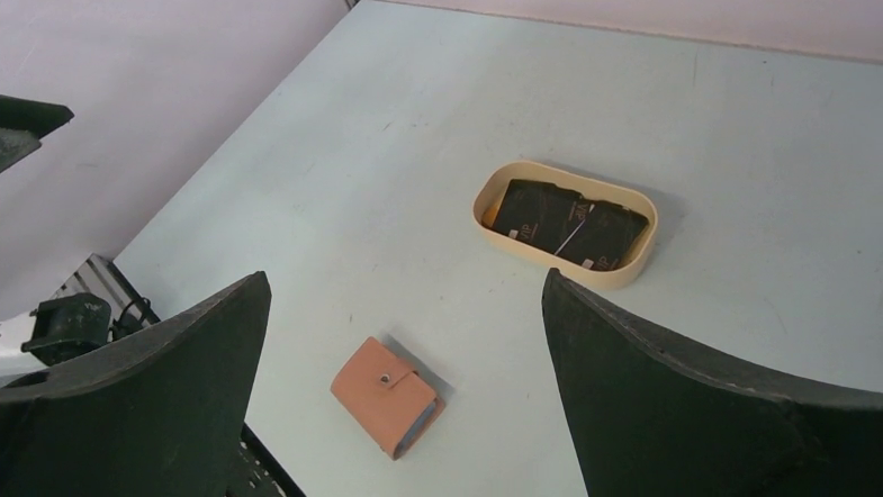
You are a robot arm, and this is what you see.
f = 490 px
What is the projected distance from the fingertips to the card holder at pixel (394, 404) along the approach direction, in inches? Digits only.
3.2

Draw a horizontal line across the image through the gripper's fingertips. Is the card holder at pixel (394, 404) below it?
yes

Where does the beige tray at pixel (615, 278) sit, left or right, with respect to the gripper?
right

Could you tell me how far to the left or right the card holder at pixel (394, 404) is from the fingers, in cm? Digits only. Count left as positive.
1.4

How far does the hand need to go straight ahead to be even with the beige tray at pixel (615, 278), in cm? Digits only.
17.0

